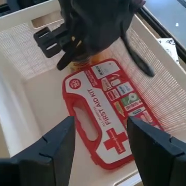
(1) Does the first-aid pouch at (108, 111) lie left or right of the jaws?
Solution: right
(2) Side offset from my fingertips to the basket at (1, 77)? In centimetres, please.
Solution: left: 18.4
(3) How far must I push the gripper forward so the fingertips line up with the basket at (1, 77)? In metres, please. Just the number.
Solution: 0.227
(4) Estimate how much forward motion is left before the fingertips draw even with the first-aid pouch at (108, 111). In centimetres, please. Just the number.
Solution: 24.0
